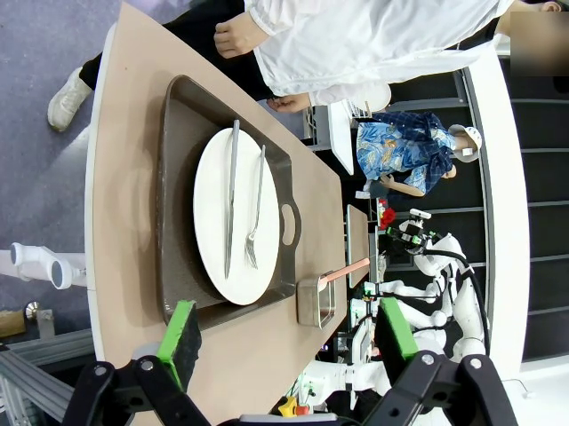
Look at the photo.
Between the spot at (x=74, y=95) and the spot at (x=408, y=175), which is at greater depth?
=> spot at (x=408, y=175)
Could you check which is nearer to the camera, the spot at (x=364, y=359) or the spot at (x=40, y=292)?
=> spot at (x=40, y=292)
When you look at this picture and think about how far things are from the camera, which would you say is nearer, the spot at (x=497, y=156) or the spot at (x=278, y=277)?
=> spot at (x=278, y=277)
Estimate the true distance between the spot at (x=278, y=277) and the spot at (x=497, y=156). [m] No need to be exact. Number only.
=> 4.5
